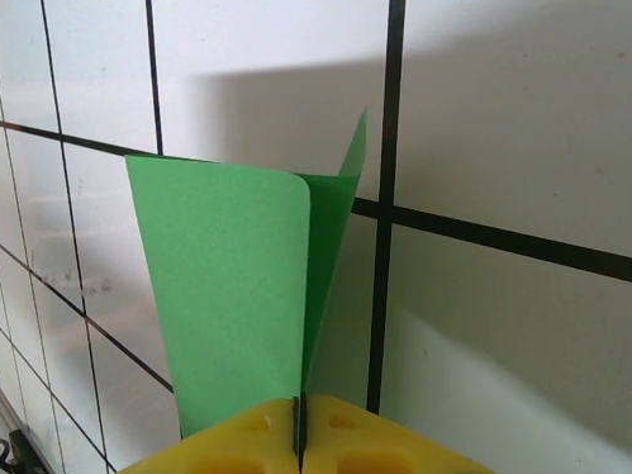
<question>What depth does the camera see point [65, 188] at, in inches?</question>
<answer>10.1 in</answer>
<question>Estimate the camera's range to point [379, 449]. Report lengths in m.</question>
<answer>0.071 m</answer>
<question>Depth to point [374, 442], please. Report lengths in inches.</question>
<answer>2.8 in</answer>
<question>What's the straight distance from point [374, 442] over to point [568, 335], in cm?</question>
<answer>4.3 cm</answer>
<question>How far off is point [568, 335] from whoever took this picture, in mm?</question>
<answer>91 mm</answer>
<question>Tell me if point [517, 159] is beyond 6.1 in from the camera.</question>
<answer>nope</answer>
